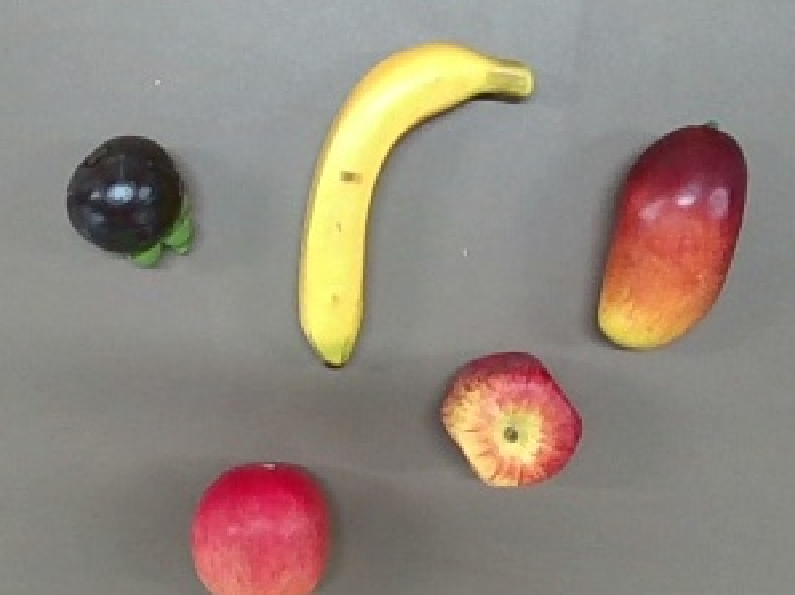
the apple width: 0.061 metres.
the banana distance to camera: 0.541 metres.
